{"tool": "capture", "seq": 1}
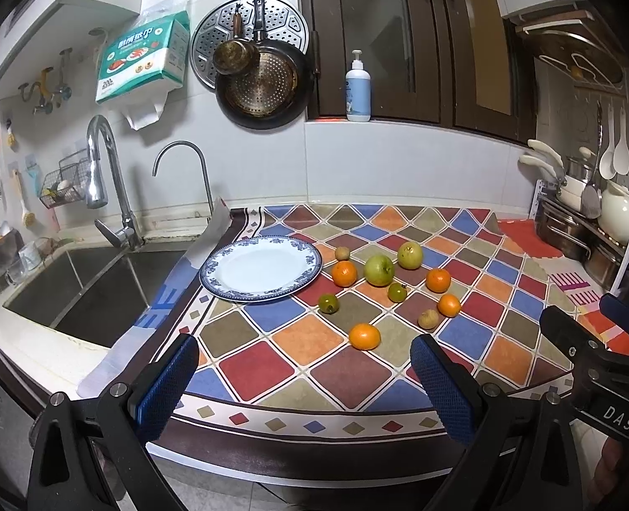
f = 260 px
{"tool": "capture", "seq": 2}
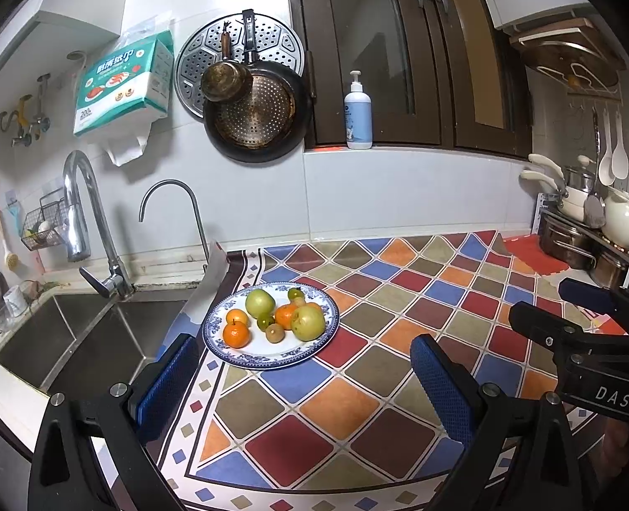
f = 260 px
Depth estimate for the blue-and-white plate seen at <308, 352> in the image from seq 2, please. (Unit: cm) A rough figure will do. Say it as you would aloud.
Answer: thirty-two centimetres
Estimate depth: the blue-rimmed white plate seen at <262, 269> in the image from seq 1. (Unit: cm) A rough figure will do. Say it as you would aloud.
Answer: forty-five centimetres
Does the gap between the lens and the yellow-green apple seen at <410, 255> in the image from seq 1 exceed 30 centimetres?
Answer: yes
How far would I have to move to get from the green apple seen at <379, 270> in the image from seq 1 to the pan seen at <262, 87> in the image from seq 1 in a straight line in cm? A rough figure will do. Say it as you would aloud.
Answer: forty-five centimetres
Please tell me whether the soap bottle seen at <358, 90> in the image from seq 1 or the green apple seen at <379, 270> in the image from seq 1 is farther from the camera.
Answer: the soap bottle
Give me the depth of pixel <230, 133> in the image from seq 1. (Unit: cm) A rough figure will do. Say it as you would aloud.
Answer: fifty-six centimetres
